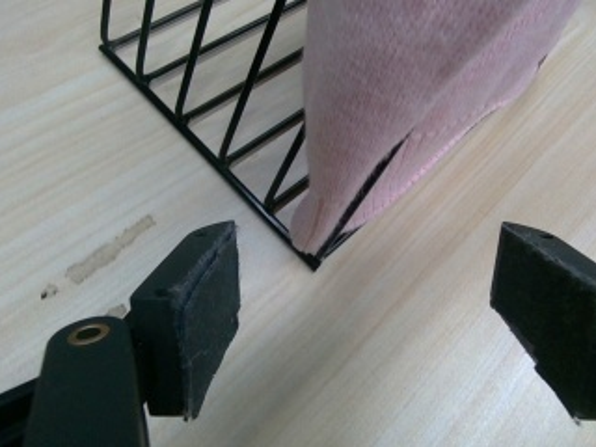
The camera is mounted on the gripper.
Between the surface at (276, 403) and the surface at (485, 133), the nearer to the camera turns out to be the surface at (276, 403).
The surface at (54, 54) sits 8.5 inches from the camera.
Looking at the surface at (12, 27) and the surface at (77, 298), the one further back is the surface at (12, 27).
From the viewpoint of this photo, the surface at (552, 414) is 6.0 inches away.
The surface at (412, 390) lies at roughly 6.1 inches from the camera.
